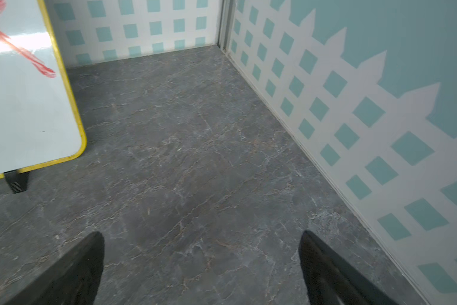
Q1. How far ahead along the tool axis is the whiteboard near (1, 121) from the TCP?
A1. approximately 0.164 meters

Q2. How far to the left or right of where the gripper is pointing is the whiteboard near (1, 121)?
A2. left: 0.252 meters

